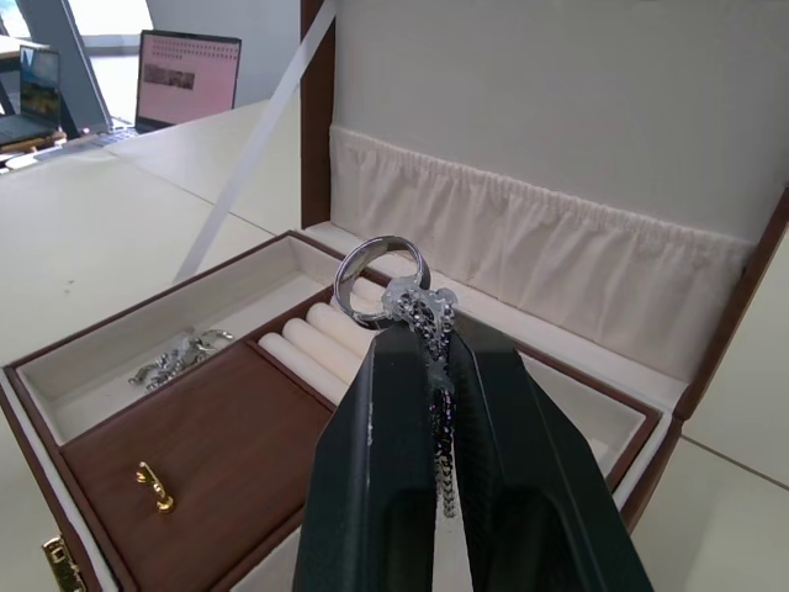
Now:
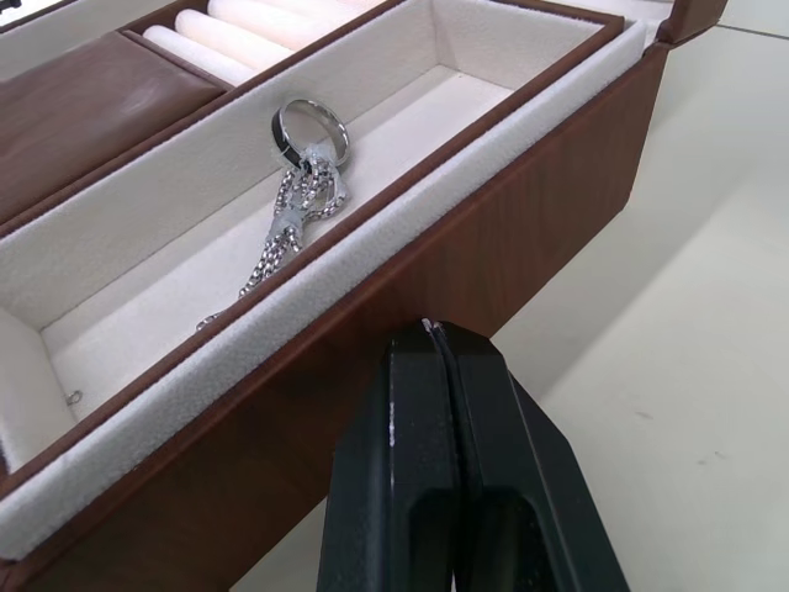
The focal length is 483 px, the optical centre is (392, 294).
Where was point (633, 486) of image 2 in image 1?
out of view
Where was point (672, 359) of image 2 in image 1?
out of view
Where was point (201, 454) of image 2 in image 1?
out of view
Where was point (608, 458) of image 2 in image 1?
out of view
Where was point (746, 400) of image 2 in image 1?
out of view
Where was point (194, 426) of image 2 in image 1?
out of view
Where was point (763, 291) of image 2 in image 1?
out of view
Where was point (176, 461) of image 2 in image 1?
out of view
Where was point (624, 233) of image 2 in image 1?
out of view
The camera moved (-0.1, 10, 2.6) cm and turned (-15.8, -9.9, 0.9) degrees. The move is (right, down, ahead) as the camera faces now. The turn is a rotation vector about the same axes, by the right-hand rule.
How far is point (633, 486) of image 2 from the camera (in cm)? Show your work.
Match in image 1: out of view, so can't triangulate
Depth: about 10.0 cm
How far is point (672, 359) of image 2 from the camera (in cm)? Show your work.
Match in image 1: out of view, so can't triangulate
Depth: about 11.6 cm
